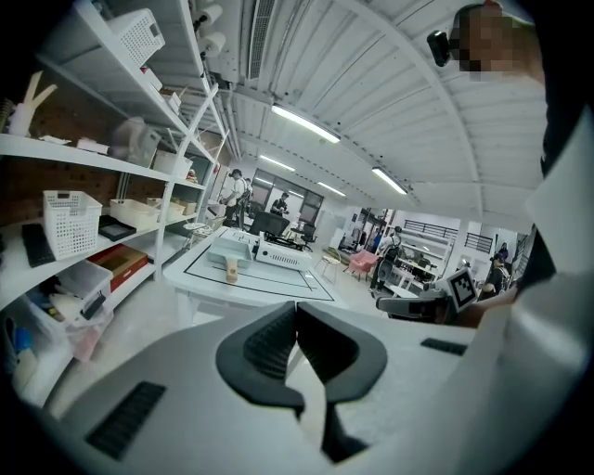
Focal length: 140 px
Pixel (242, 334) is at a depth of 0.2 feet.
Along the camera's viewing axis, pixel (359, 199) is 14.9 feet out.
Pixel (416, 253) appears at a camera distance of 10.2 feet.
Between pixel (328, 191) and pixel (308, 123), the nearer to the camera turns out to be pixel (308, 123).
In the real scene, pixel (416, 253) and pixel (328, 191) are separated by 10.9 feet, point to point.
